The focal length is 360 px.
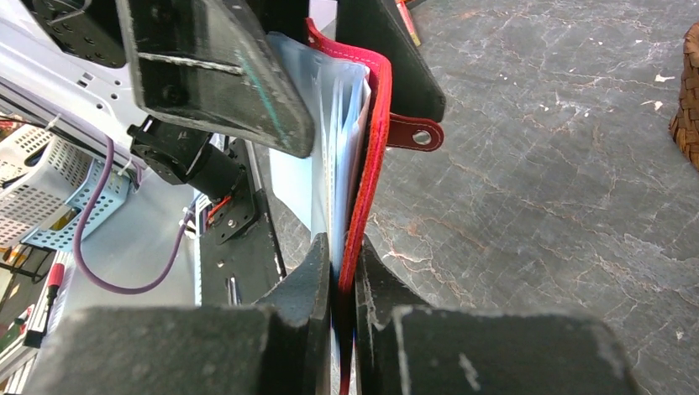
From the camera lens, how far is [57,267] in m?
0.73

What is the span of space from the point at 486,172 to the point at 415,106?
6.13 inches

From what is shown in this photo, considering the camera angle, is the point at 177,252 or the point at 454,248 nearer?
the point at 454,248

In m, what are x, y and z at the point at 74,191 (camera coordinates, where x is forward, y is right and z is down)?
(0.684, -0.525, -0.011)

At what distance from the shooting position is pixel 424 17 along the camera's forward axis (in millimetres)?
482

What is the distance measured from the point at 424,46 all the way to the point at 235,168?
296mm

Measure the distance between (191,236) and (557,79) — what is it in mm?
486

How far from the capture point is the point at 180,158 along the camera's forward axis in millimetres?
421

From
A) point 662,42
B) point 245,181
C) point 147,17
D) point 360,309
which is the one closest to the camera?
point 360,309

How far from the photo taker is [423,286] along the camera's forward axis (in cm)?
28.4

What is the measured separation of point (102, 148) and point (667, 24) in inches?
34.01

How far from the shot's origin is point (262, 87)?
0.404ft

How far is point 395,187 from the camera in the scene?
1.169 feet

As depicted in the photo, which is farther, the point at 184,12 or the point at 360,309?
the point at 184,12

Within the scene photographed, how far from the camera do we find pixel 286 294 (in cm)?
8.4

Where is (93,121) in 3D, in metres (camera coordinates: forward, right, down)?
(0.396, -0.282, -0.084)

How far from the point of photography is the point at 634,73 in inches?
10.95

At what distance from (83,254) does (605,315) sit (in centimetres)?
86.9

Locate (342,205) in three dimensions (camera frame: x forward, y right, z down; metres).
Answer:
(0.094, -0.002, 0.002)

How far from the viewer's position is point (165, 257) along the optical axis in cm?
53.3

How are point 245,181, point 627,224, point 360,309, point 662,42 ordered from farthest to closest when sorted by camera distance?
point 245,181
point 662,42
point 627,224
point 360,309

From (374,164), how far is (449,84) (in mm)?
337

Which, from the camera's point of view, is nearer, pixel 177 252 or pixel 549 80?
pixel 549 80
